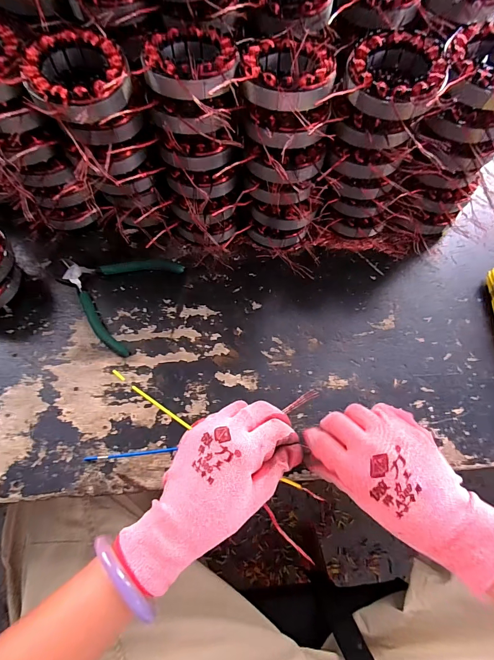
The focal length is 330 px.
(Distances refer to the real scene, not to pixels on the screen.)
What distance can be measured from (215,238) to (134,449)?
255mm

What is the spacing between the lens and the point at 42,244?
1.371ft

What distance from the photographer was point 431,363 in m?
0.381

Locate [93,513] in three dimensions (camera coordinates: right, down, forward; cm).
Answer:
(-18.5, 22.1, 40.1)

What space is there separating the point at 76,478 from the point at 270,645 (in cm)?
27.4

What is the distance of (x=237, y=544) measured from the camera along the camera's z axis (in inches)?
30.37

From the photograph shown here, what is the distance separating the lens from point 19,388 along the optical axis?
349 millimetres

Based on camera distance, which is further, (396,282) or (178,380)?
(396,282)

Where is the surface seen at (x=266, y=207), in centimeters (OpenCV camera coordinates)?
(2.3, -14.3, 39.1)

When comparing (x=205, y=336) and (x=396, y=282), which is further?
(x=396, y=282)

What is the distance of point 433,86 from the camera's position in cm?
28.8

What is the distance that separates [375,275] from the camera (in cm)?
42.8

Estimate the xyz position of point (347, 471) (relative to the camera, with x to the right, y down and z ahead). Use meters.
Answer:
(0.074, 0.104, 0.247)

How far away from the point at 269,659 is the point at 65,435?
312 millimetres

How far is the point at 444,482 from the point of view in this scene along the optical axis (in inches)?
9.35

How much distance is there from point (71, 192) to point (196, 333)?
8.84 inches

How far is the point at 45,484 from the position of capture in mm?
309

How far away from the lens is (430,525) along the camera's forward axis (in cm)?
22.9

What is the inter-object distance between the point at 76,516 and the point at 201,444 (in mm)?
250

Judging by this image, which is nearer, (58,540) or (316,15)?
(316,15)

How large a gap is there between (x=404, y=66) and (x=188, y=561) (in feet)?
1.529
